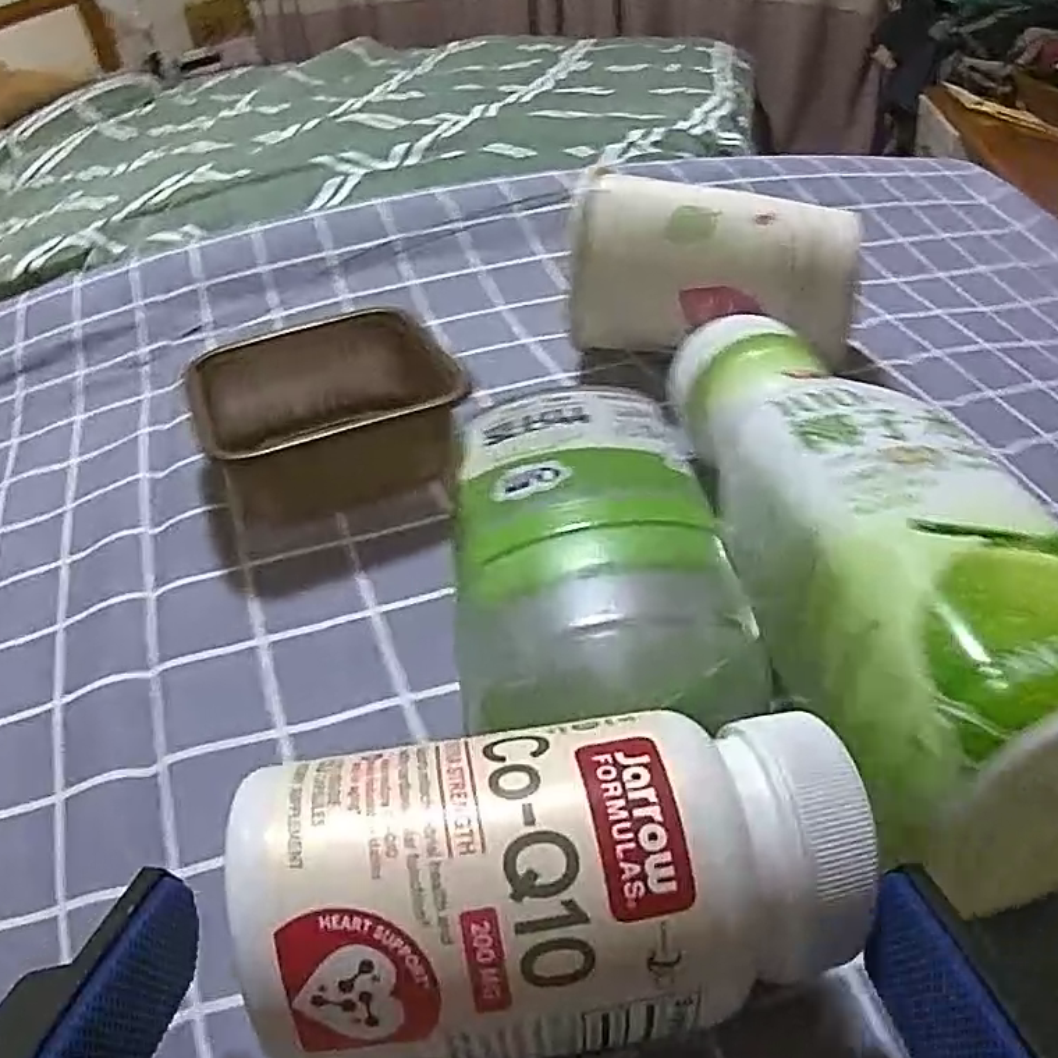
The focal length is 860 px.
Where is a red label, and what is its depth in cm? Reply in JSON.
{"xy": [624, 773], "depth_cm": 10.3}
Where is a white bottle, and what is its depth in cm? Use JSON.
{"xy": [546, 891], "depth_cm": 9.6}
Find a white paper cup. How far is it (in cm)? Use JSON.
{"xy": [648, 244], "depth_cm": 22.2}
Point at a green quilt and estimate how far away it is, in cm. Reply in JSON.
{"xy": [128, 163], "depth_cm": 126.5}
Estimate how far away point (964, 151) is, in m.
1.28
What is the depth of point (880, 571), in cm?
11.6
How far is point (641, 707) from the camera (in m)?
0.12
